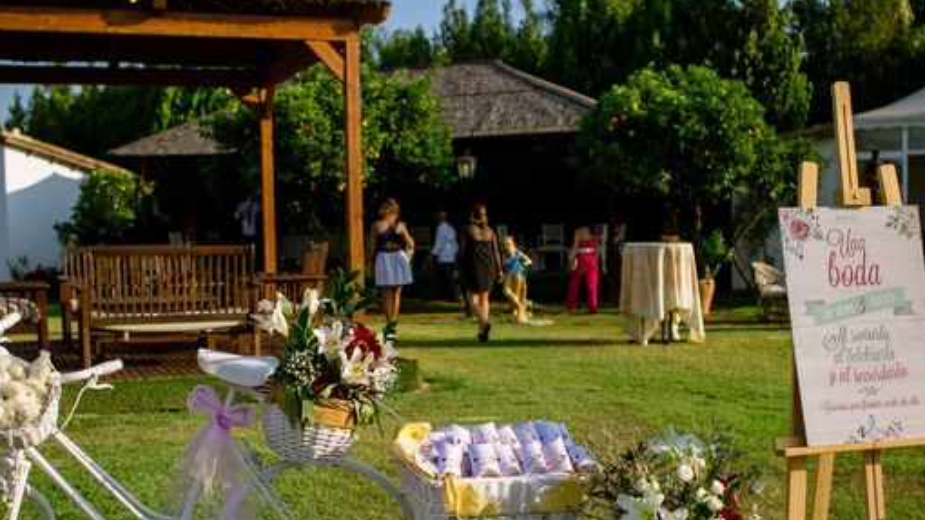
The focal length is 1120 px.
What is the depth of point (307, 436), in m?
3.762
